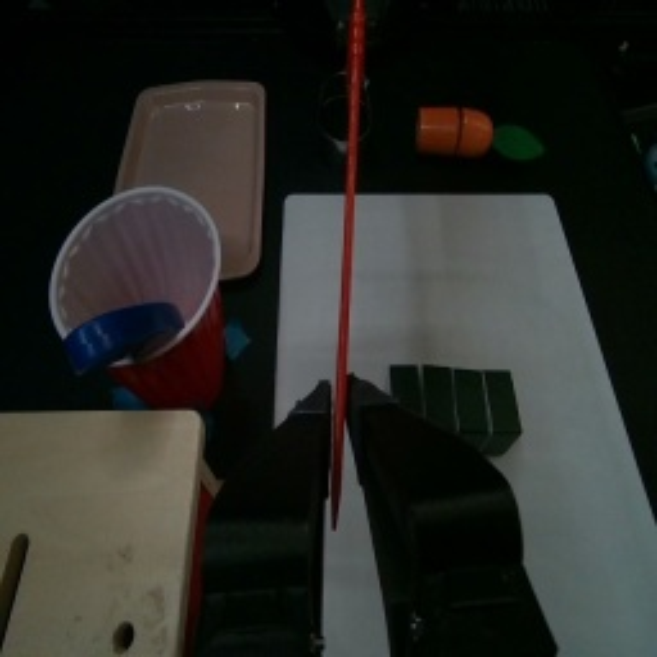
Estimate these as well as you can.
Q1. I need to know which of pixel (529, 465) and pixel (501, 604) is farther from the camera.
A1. pixel (529, 465)

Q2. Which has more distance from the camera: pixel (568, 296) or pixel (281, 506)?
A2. pixel (568, 296)

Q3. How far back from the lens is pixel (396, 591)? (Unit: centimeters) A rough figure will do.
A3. 10

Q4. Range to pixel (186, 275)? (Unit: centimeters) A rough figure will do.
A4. 28

